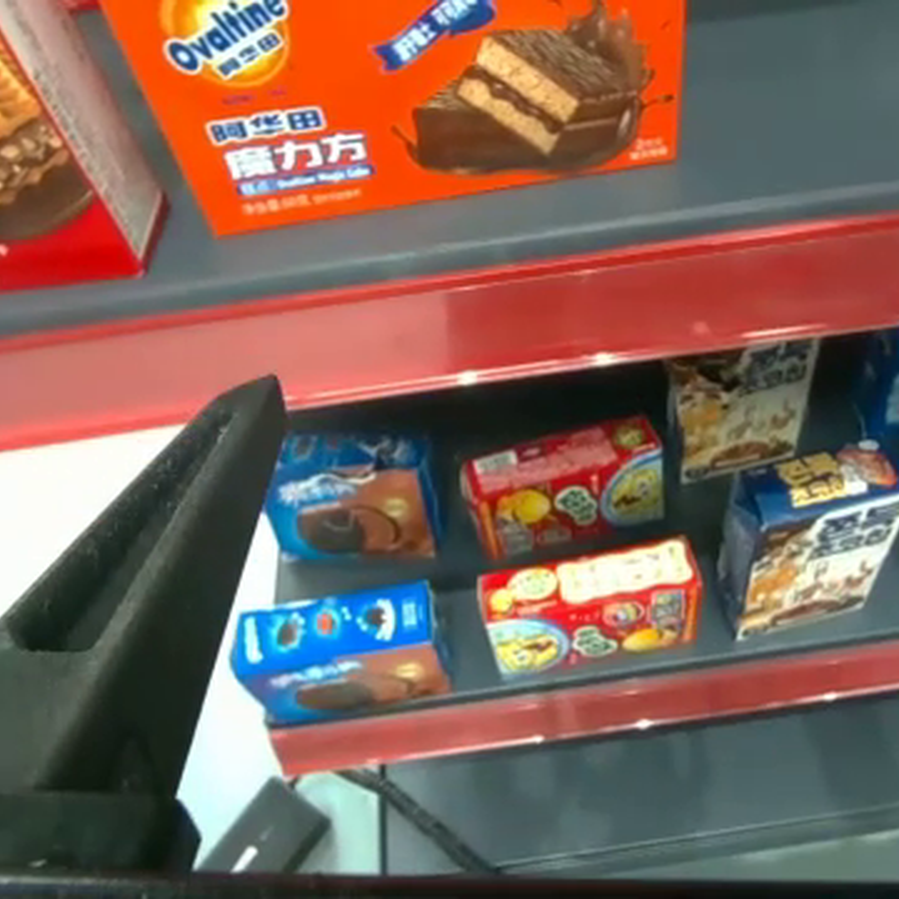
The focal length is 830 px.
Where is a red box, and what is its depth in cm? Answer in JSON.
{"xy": [563, 488], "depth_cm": 56.4}
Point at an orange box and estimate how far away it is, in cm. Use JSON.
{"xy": [340, 108], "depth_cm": 21.7}
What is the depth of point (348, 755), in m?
0.566
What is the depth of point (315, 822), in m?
0.933
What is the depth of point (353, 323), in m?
0.233
